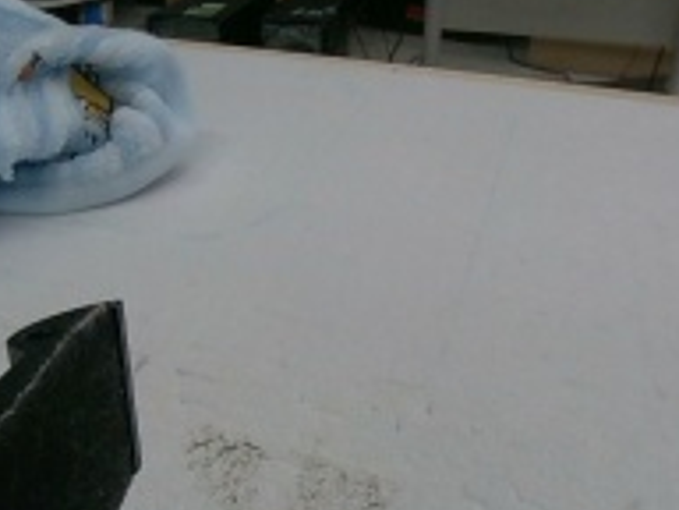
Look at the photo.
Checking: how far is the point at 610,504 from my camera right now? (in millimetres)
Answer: The point at 610,504 is at a depth of 162 millimetres.
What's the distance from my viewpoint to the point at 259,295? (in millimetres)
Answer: The camera is separated from the point at 259,295 by 232 millimetres.
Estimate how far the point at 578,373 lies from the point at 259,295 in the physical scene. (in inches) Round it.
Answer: Going straight from the point at 259,295 to the point at 578,373 covers 4 inches.
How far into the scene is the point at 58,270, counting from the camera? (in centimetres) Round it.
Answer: The range from the camera to the point at 58,270 is 24 centimetres.
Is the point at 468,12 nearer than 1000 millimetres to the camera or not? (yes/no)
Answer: no
